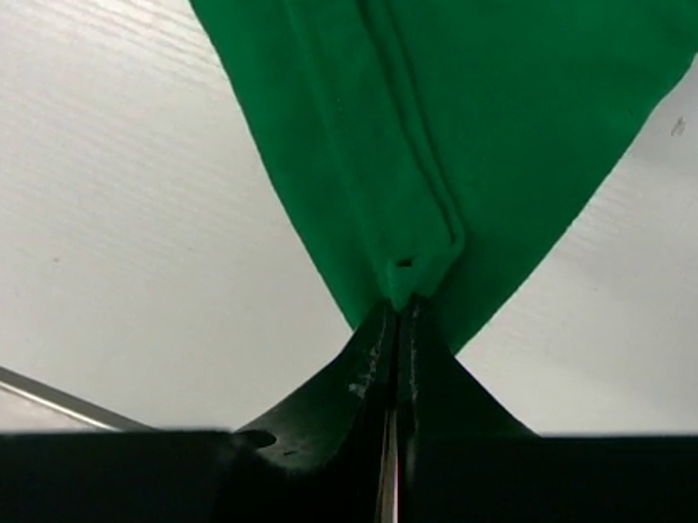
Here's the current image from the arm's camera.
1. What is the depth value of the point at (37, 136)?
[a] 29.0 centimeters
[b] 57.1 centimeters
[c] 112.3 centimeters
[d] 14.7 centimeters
a
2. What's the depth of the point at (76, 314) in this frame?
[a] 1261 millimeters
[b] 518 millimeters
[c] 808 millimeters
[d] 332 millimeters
d
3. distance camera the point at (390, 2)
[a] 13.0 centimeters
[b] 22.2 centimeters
b
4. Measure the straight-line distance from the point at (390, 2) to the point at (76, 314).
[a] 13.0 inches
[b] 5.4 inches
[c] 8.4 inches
c
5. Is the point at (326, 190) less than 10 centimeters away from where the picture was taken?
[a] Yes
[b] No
b
